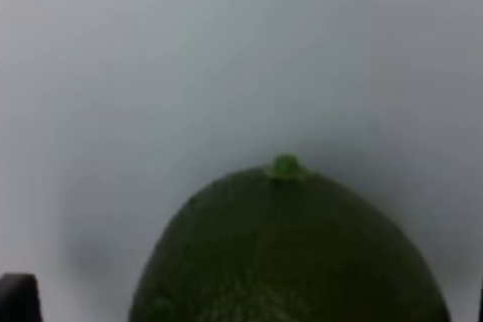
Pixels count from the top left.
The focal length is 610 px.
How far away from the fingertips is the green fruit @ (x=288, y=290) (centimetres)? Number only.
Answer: 3.2
